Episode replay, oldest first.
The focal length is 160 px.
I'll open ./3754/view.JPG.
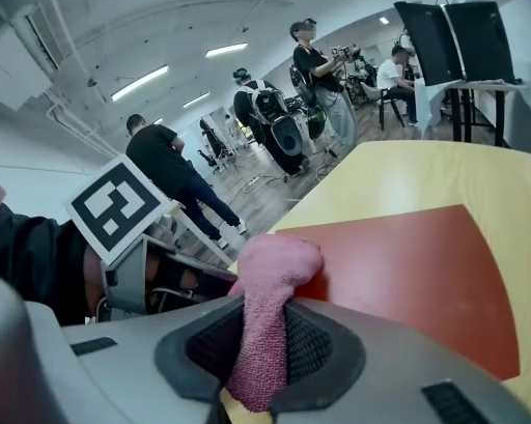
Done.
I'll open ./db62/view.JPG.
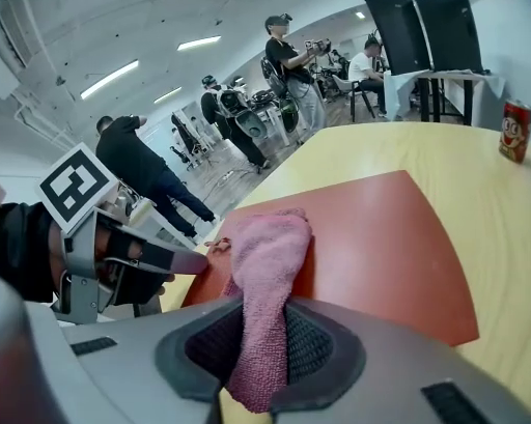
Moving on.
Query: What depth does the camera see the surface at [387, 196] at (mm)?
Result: About 132 mm.
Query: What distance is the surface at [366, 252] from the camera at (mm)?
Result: About 109 mm.
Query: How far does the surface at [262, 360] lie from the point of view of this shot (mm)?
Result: About 70 mm.
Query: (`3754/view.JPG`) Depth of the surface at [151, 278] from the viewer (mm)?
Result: About 102 mm.
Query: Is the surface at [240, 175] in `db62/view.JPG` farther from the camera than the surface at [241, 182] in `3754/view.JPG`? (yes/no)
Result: No.
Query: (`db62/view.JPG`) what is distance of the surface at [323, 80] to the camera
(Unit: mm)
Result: About 3408 mm.
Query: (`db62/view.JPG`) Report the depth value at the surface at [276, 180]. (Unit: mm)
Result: About 343 mm.
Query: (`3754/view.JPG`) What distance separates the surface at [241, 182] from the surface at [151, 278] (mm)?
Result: About 3238 mm.
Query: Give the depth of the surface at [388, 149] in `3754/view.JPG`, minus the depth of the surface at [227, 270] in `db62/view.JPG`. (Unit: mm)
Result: 158 mm.
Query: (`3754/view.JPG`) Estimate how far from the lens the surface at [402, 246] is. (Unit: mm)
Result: About 123 mm.
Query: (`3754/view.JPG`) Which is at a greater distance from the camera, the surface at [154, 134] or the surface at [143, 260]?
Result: The surface at [154, 134].
